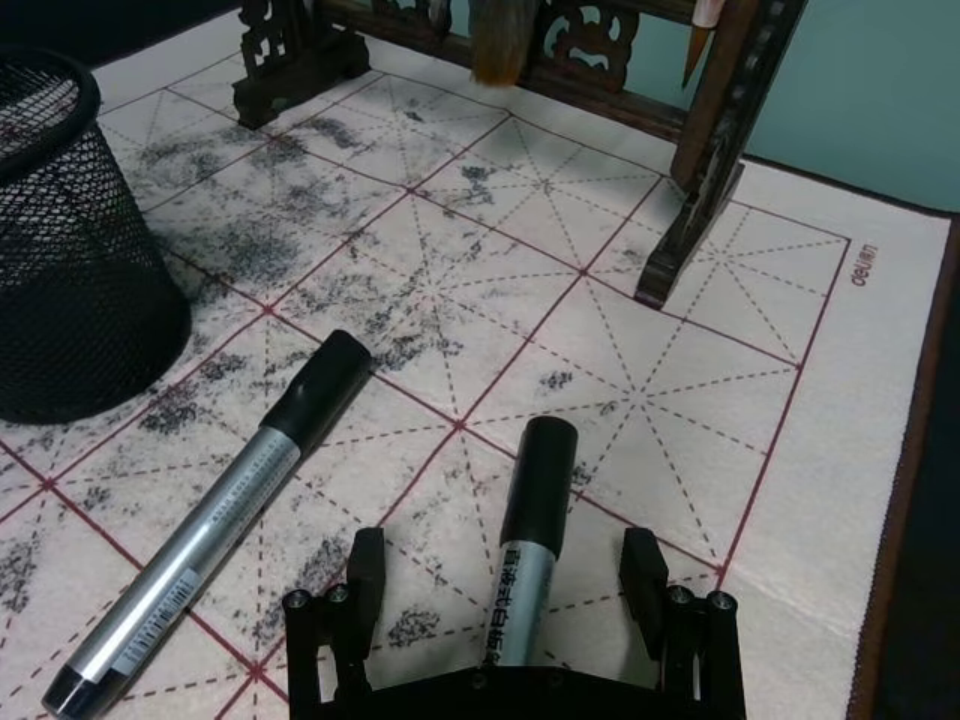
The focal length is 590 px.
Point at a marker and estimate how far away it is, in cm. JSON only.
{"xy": [98, 674], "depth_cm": 15.2}
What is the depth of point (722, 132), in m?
0.228
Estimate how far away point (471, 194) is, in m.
0.310
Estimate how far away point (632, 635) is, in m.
0.174
